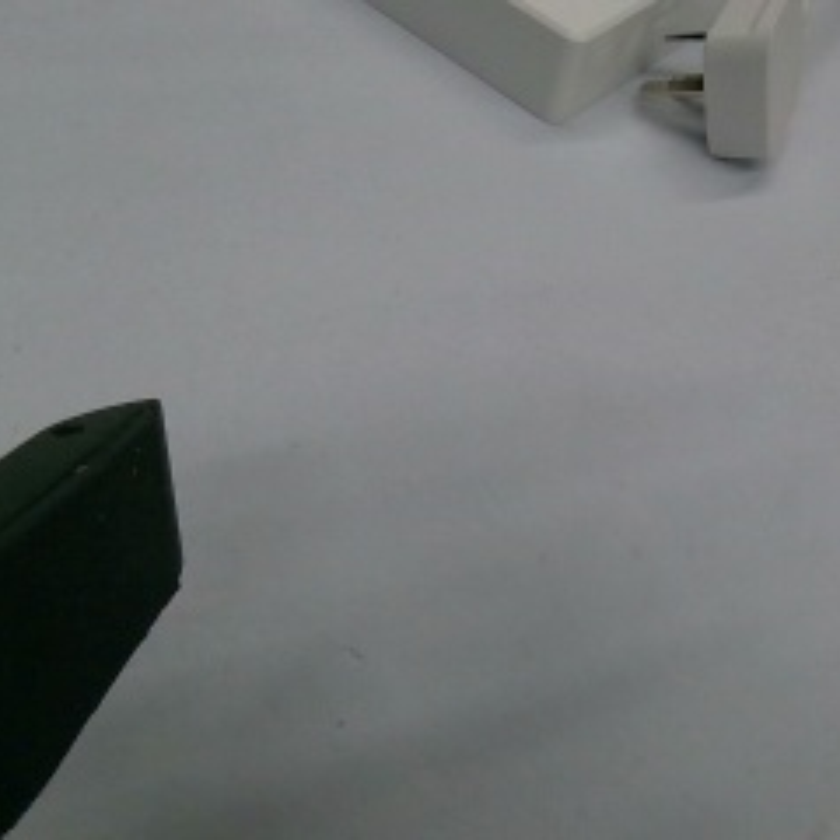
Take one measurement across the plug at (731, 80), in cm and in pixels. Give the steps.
Physical span ≈ 3.4 cm
Edges: (666, 80), (799, 80)
Span in pixels = 799 - 666 = 133 px
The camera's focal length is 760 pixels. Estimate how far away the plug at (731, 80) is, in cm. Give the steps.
Distance from the camera = focal length × physical span / span in pixels = 760 × 3.4 / 133 = 19.4 cm
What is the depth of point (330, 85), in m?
0.191
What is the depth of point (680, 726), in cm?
12.3
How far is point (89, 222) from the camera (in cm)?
15.4
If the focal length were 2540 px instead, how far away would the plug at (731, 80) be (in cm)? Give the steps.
Distance from the camera = focal length × physical span / span in pixels = 2540 × 3.4 / 133 = 64.9 cm
